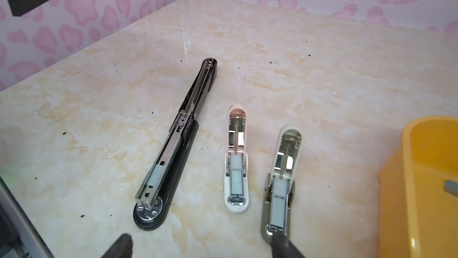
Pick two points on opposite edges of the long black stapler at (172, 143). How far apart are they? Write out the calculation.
Real span ≈ 27.5 cm
Opposite edges: (142, 229), (203, 60)
Span in the image = √((203 - 142)² + (229 - 60)²) = 180 px
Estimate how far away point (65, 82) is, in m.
0.409
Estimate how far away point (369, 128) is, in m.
0.277
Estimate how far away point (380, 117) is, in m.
0.288
